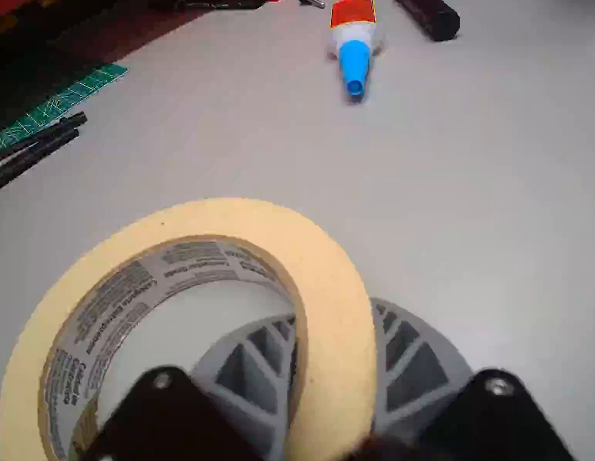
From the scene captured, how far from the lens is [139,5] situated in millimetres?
446

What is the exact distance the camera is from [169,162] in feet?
0.66

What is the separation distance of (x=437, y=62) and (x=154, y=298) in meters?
0.20

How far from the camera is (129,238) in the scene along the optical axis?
136mm

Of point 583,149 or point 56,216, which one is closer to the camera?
point 583,149

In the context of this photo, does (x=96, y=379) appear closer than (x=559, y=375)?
No

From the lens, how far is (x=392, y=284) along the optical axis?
126 mm

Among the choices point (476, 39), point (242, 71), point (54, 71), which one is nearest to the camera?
point (476, 39)

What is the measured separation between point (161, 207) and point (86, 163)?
0.265ft

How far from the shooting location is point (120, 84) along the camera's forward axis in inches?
11.30

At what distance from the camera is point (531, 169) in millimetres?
142

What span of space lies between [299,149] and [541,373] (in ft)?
0.45

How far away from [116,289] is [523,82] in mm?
214

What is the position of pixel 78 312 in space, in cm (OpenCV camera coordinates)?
(-7.2, 2.7, 12.2)

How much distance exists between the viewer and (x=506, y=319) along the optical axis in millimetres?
109

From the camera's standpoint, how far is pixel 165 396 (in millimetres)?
74

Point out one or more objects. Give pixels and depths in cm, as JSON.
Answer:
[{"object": "roll", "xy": [336, 293], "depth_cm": 10.3}]

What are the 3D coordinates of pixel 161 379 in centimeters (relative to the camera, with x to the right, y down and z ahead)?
(-2.8, 3.1, 7.8)
